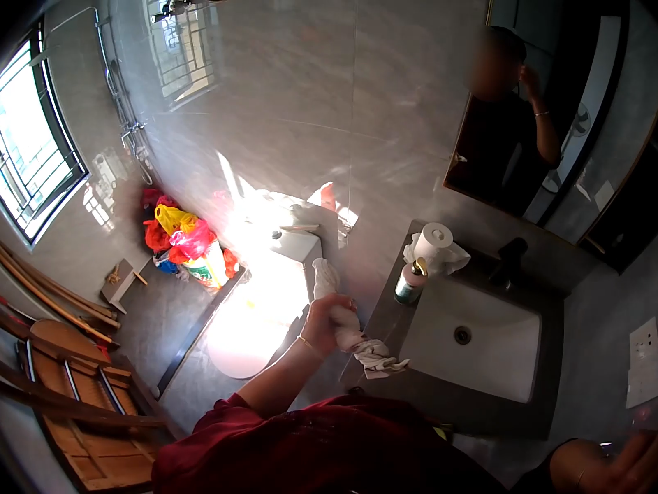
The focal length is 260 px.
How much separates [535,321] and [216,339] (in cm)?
128.9

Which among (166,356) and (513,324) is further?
(166,356)

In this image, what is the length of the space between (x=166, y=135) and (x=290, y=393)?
4.354 feet

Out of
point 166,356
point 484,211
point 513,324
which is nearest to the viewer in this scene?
point 484,211

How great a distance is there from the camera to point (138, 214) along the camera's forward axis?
1.67m

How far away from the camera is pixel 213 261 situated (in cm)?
156.2

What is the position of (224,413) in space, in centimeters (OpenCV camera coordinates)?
(-15.2, 23.2, 28.0)

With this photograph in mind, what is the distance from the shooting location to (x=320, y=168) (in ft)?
2.41

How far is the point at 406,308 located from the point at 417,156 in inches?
14.55

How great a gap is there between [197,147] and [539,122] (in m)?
1.33

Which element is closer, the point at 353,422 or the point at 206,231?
the point at 353,422

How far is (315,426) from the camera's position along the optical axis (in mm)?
232

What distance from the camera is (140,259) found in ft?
5.55

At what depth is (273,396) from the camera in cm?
33.9

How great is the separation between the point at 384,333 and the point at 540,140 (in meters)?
0.79

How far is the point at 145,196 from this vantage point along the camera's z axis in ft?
5.24

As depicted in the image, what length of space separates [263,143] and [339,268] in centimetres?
66.6

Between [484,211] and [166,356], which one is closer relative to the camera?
[484,211]

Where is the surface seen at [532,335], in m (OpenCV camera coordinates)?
(0.643, 0.282, 0.575)

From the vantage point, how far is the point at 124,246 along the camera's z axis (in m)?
1.61

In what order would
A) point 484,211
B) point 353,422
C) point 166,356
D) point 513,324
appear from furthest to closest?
point 166,356
point 513,324
point 484,211
point 353,422

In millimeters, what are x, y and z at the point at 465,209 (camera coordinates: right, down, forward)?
(348, -96, 579)

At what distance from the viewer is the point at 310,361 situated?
0.38m
